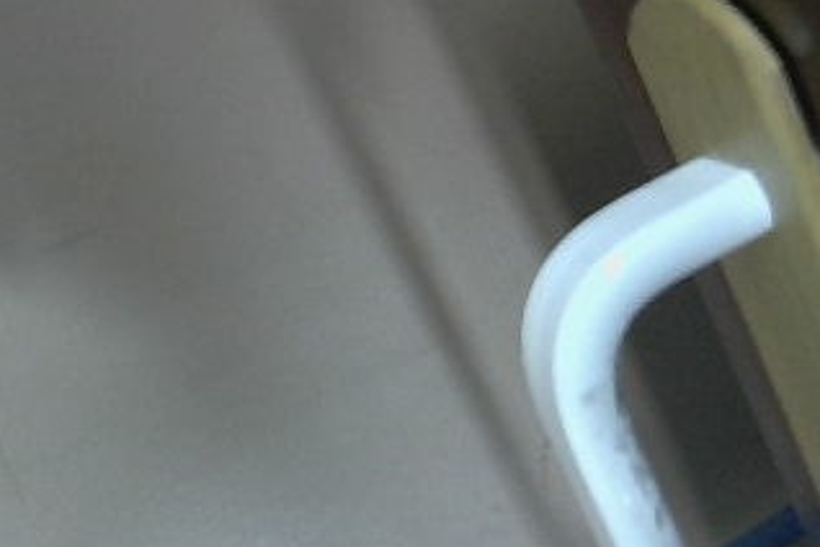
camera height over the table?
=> 27.0 cm.
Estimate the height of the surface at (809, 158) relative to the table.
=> 13.4 cm.
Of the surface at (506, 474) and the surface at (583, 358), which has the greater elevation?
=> The surface at (583, 358).
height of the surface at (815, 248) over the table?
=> 13.1 cm.
